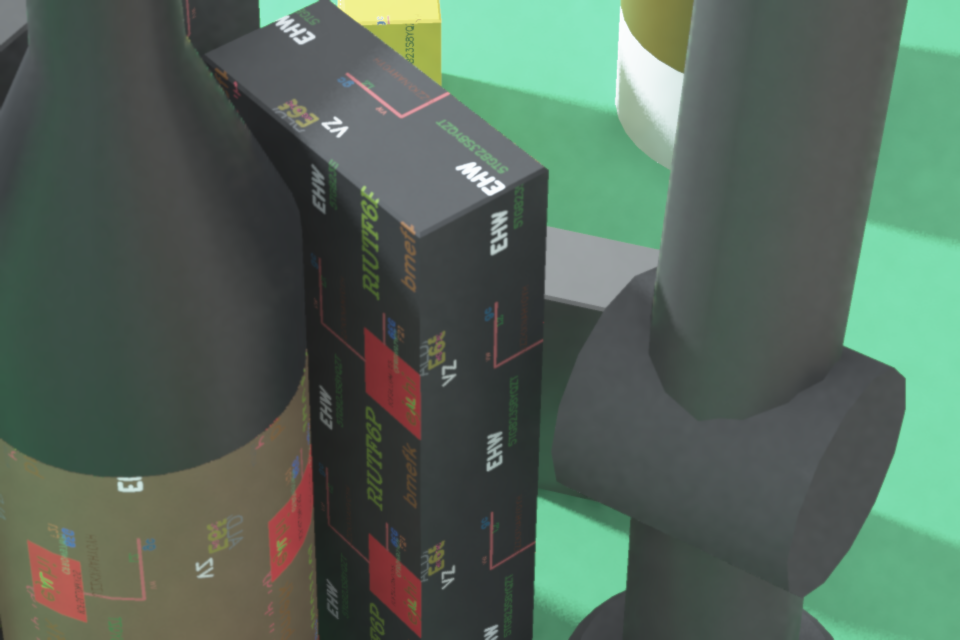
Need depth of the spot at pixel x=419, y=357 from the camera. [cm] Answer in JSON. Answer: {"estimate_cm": 67}
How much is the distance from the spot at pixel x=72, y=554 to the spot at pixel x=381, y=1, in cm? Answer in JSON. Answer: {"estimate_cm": 28}
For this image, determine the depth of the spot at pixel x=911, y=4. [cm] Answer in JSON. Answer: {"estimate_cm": 102}
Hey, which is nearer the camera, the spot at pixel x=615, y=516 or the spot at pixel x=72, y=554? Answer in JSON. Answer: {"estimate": "spot at pixel x=72, y=554"}
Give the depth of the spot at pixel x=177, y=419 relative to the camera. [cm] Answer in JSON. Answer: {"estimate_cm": 63}
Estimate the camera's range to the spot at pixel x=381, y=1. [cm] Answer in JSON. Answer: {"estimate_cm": 89}
